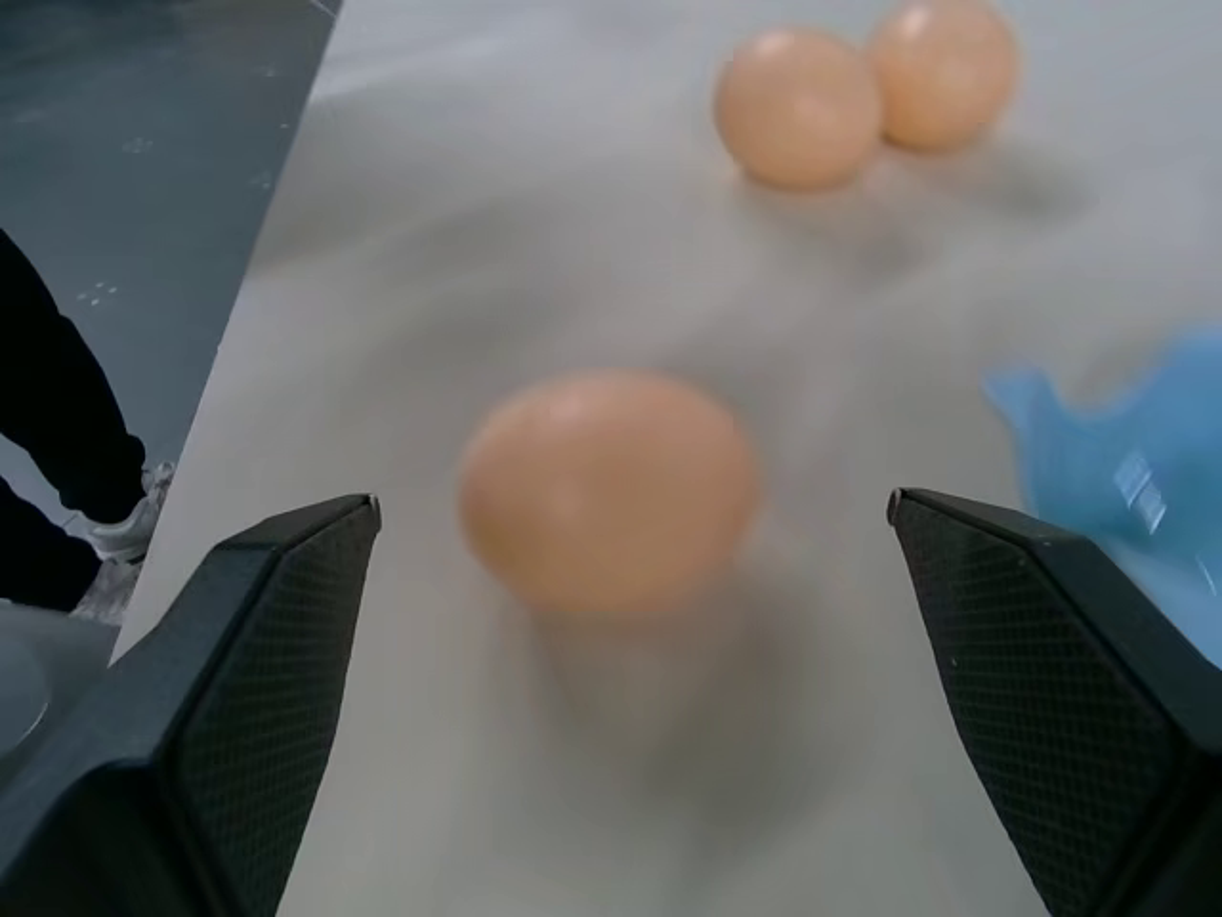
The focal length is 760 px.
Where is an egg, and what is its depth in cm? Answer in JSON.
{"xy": [608, 488], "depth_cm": 12.2}
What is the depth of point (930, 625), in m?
0.094
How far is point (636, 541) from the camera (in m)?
0.125
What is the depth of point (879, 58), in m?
0.221
